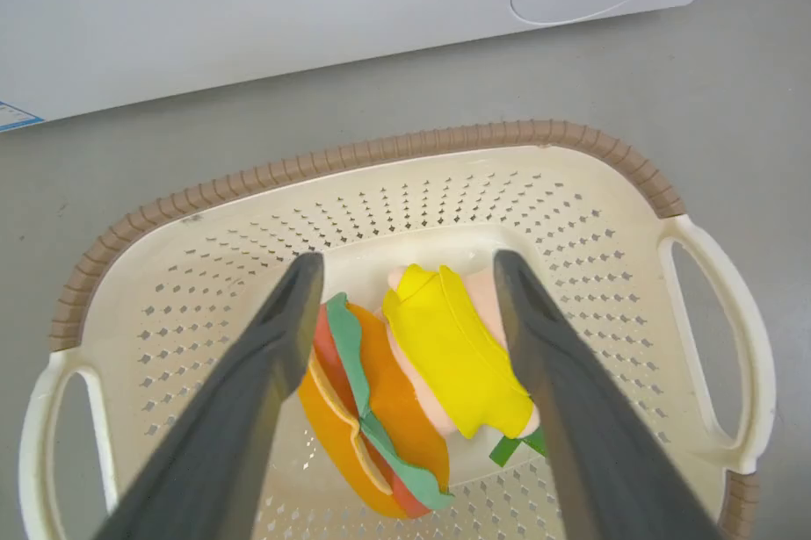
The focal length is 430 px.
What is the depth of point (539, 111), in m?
0.365
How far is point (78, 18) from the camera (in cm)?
24.3
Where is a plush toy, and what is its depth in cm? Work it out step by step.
Position in the image: (408, 382)
Edge pixels: (384, 298), (450, 501)
Apparent span = √((450 − 384)² + (501 − 298)²) = 213 px
Physical span ≈ 12.6 cm
Distance from the camera = focal length × physical span / apparent span = 430 × 12.6 / 213 = 25.4 cm
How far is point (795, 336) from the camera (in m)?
0.347
